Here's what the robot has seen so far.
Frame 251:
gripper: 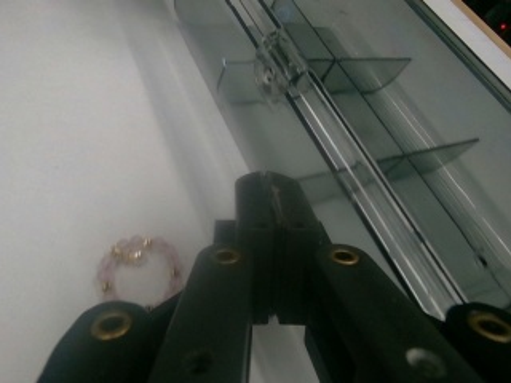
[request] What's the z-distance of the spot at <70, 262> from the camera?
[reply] Approximately 10.3 centimeters.
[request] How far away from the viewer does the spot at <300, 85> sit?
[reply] Roughly 11.0 centimeters from the viewpoint.
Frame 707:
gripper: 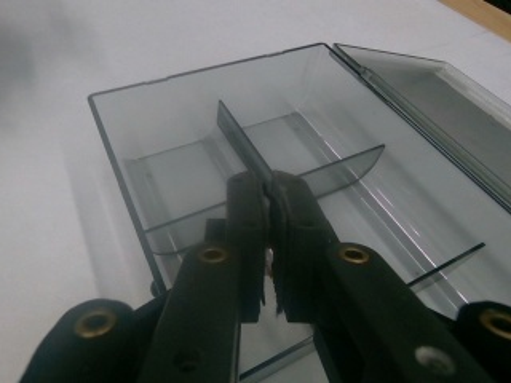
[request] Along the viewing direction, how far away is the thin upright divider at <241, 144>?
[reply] Roughly 16.9 centimeters from the viewpoint.
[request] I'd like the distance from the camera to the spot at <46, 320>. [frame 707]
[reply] It's roughly 12.8 centimeters from the lens.
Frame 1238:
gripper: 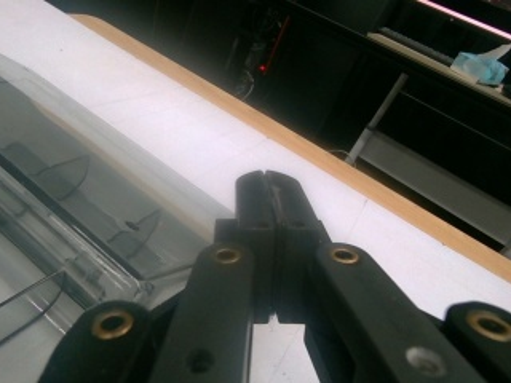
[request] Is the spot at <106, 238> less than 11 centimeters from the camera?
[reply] no
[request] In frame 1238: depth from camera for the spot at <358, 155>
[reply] The depth is 160.5 centimeters.
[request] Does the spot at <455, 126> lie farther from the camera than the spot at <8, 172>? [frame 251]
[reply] yes
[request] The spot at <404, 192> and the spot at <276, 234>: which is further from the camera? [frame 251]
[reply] The spot at <404, 192> is farther.
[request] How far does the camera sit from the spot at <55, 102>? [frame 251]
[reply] 13.2 centimeters.
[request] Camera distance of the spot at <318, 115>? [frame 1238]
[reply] Estimated at 162.9 centimeters.
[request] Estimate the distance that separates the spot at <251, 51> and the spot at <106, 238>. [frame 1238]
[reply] About 178.6 centimeters.
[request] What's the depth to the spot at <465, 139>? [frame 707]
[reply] 21.7 centimeters or so.
